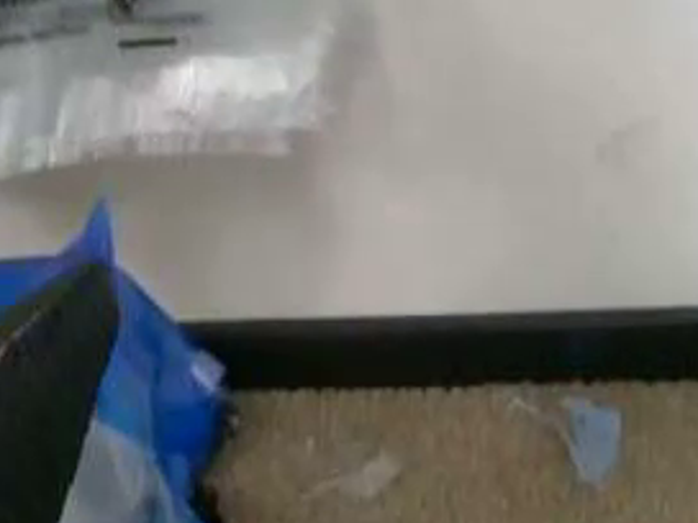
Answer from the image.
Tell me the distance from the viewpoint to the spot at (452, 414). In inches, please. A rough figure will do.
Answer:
23in.
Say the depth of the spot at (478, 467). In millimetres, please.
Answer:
566mm.
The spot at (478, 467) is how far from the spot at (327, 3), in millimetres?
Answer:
272mm.
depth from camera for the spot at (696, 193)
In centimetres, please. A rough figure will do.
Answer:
52cm.
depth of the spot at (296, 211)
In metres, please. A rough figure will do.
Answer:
0.54m.
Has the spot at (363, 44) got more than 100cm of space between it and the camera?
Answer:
No.
